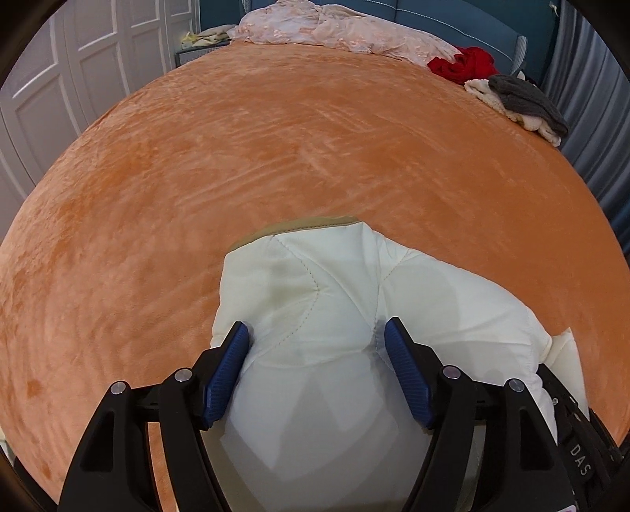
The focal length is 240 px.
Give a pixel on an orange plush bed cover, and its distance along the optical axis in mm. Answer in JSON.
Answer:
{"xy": [275, 157], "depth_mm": 237}

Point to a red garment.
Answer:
[465, 63]

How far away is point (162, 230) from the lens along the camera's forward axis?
0.174 metres

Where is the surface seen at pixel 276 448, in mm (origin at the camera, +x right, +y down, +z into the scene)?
(-16, 73, 76)

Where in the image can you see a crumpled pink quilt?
[335, 31]

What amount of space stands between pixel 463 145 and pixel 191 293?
0.429 m

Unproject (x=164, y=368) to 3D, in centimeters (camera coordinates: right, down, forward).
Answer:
(-9.5, 6.5, 12.1)

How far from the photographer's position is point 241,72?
16.90 inches

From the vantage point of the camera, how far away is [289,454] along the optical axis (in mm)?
75

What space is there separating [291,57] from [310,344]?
32.49 inches

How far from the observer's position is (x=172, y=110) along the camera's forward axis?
30.4 cm

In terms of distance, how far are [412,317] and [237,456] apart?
11.2cm

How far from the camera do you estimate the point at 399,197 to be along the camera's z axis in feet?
0.724

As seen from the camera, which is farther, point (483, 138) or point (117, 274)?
point (483, 138)

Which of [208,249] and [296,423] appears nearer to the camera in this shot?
[296,423]

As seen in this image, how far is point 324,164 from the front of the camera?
23.6 centimetres

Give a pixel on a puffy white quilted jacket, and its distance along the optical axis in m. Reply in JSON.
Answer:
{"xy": [315, 284], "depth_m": 0.118}

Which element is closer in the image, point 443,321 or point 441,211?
point 443,321

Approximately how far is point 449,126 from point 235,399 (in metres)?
0.499

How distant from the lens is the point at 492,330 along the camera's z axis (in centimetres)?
11.6

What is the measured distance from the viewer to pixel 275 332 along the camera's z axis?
4.24 inches
